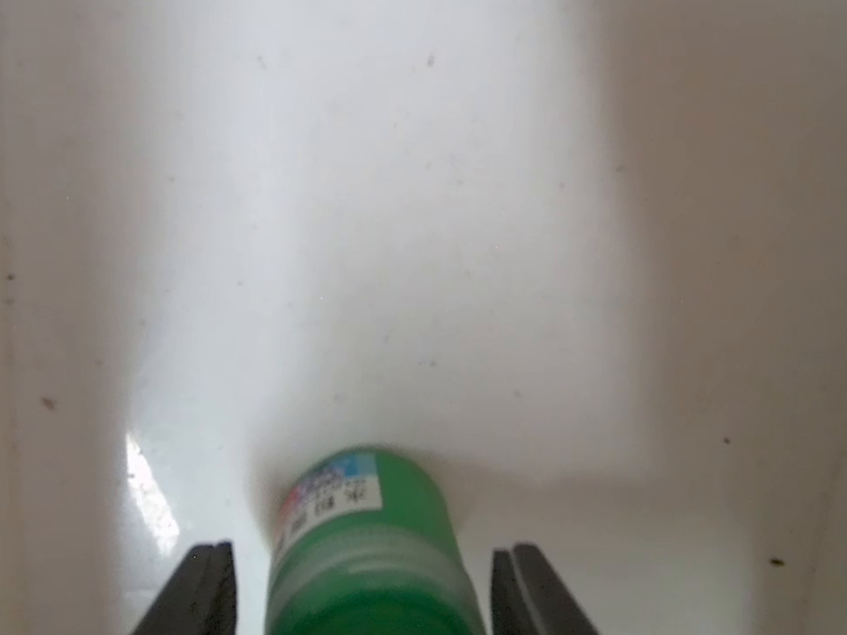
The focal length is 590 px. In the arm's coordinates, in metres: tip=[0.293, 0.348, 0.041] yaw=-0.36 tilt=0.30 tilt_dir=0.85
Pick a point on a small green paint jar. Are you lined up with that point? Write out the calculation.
Small green paint jar: pixel (374, 630)
Spot straight below the gripper: (379, 582)
Offset right in the image ~ -0.002 m
Offset up in the image ~ 0.003 m
Image right, in the arm's axes = (cos(yaw), sin(yaw)) = (cos(-0.36), sin(-0.36)) = (0.936, -0.352)
Image up, in the arm's axes = (-sin(yaw), cos(yaw)) = (0.352, 0.936)
Move = offset right * image right + offset up * image up = -0.002 * (0.936, -0.352) + 0.003 * (0.352, 0.936) = (-0.001, 0.004) m
New position = tip + move = (0.293, 0.348) + (-0.001, 0.004) = (0.292, 0.352) m
Length of the move = sqrt((-0.001)**2 + 0.004**2) = 0.004 m
Lined up (within 0.02 m)? 0.004 < 0.02, so yes
